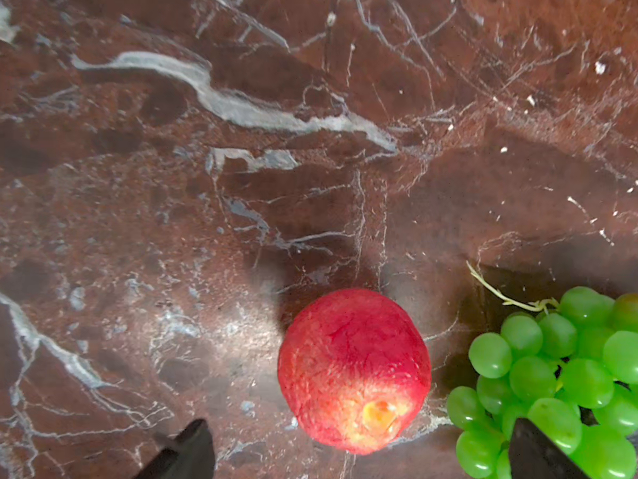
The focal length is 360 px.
Scanned at equal distance, which of the apple or the grapes at column 568, row 387 would fill fewer pixels of a time-of-flight sensor's image? the grapes
The grapes at column 568, row 387 is smaller than the apple in real life: true or false? true
If the grapes at column 568, row 387 slid into the apple, which way would the apple get knocked from the camera's view, right or left? left
To push the grapes at column 568, row 387 toward the apple, which side of the grapes at column 568, row 387 does my hand go on, right or left, from the camera's view? right
